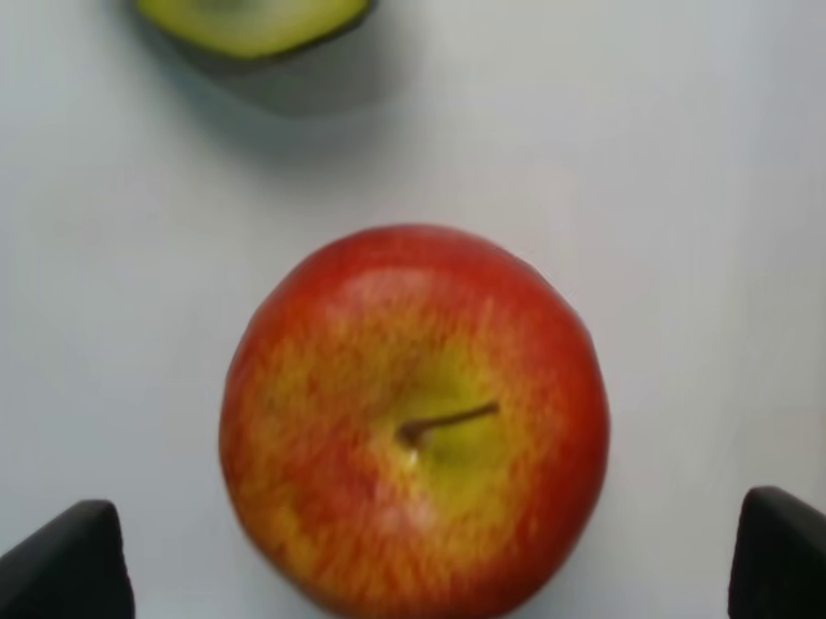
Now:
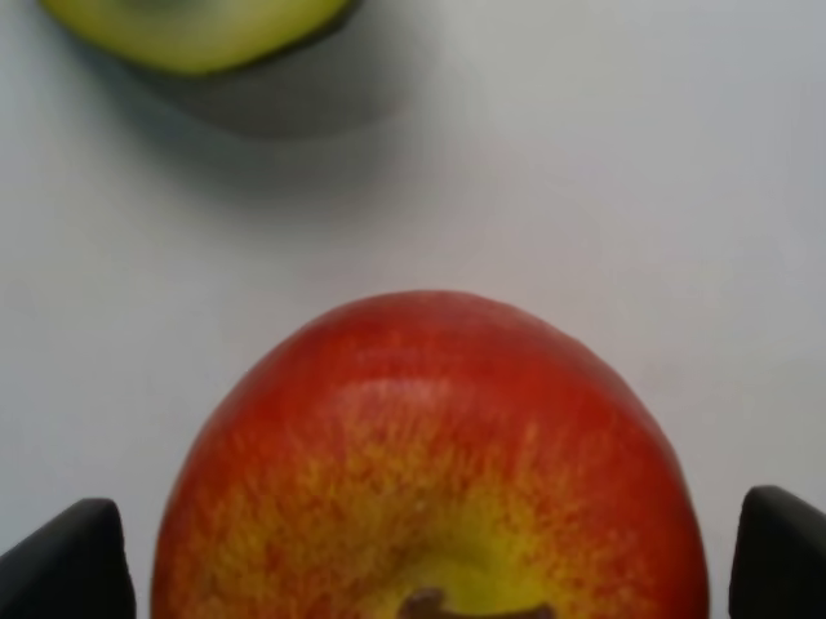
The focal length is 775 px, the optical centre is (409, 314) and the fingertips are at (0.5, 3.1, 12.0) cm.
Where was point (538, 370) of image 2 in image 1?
[495, 267]
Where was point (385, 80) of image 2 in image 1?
[387, 71]
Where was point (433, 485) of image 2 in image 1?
[422, 338]
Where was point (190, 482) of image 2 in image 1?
[252, 340]
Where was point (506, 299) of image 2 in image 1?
[473, 231]
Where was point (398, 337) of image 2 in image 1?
[399, 241]
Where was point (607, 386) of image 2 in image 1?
[539, 281]
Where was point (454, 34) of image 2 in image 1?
[441, 37]
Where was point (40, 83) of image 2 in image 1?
[114, 67]
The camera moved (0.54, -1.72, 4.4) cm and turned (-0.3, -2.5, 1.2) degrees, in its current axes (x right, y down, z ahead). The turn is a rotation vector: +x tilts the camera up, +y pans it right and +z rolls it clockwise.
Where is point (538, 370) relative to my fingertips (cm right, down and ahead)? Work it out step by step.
In image 1: (495, 267)
Lens distortion: small
Without the rotation = (495, 267) rotated by (0.3, 2.5, -1.2) degrees = (528, 260)
Disparity in y = 260 - 370 = -110 px
Pixels from centre = 260 - 314 = -54 px
Depth = (focal length * move down - pixels from centre * move ahead) / disparity = (775 * (-1.72) - (-54) * 4.4) / (-110) = (-1333 - (-237.6)) / (-110) = -1095.4 / (-110) = 10.0 cm
Right of the camera = (x - centre x) * depth / focal length = (538 - 409) * 10.0 / 775 = 1.7 cm
Down from the camera = (y - centre y) * depth / focal length = (370 - 314) * 10.0 / 775 = 0.7 cm
From the fingertips = (right, down, depth) - fingertips = (1.7, 0.7, 10.0) - (0.5, 3.1, 12.0) = (1.2, -2.4, -2.0) cm
Between the fingers? no
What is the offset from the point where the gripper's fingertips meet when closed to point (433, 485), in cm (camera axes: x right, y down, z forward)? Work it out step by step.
In image 1: (422, 338)
Lens distortion: small
Without the rotation = (422, 338) rotated by (0.3, 2.5, -1.2) degrees = (456, 333)
Disparity in y = 333 - 485 = -152 px
Pixels from centre = 333 - 314 = 19 px
Depth = (focal length * move down - pixels from centre * move ahead) / disparity = (775 * (-1.72) - 19 * 4.4) / (-152) = (-1333 - 83.6) / (-152) = -1416.6 / (-152) = 9.3 cm
Right of the camera = (x - centre x) * depth / focal length = (433 - 409) * 9.3 / 775 = 0.3 cm
Down from the camera = (y - centre y) * depth / focal length = (485 - 314) * 9.3 / 775 = 2.1 cm
From the fingertips = (right, down, depth) - fingertips = (0.3, 2.1, 9.3) - (0.5, 3.1, 12.0) = (-0.2, -1.0, -2.7) cm
Between the fingers? no
